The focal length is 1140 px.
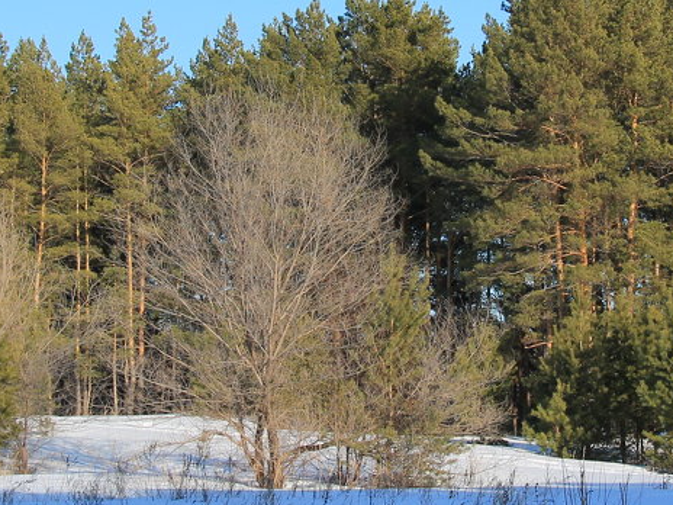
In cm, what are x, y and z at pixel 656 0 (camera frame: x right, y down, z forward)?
(1042, -819, 3639)

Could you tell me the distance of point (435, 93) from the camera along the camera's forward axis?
40.4 meters

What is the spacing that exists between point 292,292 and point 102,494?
7792 mm

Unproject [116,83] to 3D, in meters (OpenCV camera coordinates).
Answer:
(-8.00, -6.19, 42.02)

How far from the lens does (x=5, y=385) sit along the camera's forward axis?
22.9 m

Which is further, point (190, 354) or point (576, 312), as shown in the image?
point (576, 312)

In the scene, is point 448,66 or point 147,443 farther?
point 448,66

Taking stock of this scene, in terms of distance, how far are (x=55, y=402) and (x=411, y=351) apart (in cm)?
2093

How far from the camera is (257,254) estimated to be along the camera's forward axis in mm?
21832

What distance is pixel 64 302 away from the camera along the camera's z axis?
135 ft

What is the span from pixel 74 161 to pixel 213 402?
21.6 m

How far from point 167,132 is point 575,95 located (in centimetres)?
1540

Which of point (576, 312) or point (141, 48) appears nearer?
point (576, 312)

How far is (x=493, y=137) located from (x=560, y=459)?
1312 cm

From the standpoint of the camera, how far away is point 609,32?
3574 centimetres

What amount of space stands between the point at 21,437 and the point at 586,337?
1291cm

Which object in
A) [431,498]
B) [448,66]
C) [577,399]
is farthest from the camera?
[448,66]

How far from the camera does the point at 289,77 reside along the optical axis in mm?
39403

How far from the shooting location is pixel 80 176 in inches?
1655

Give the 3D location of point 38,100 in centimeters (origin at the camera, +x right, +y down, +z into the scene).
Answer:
(-1057, -541, 4111)

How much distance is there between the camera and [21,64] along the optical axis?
46.6 metres

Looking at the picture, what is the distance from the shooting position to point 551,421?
2512 cm

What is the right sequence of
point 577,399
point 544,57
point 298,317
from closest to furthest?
point 298,317, point 577,399, point 544,57
